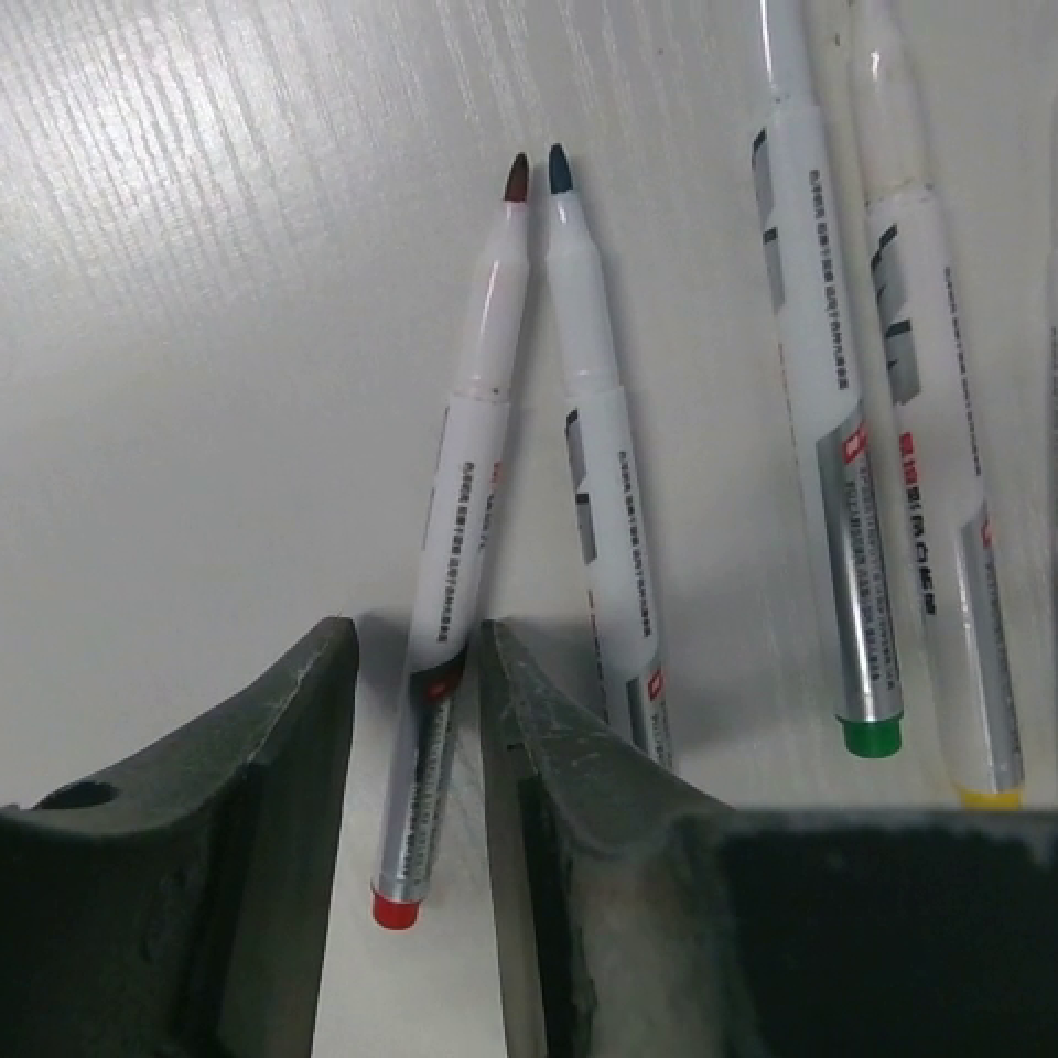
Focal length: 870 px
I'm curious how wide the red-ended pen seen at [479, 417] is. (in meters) ~0.010m
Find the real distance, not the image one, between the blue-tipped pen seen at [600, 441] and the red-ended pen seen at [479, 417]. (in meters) ~0.019m
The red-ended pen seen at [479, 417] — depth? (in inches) ~5.3in
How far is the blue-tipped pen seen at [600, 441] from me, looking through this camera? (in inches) ~5.2in
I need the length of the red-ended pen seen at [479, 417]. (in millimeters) ~136mm
